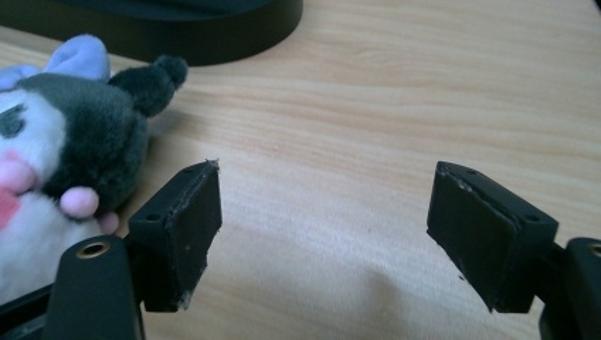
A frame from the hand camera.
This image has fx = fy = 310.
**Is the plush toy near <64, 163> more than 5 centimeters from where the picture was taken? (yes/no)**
Yes

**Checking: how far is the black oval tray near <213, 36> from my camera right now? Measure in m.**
Approximately 0.175 meters.

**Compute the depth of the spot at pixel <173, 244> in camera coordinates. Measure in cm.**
It's roughly 6.5 centimeters from the lens.

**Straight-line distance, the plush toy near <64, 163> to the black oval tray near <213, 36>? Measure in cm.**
They're about 11.2 centimeters apart.

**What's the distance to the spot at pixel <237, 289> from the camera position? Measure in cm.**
11.4 centimeters.

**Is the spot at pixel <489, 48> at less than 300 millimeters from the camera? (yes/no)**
Yes

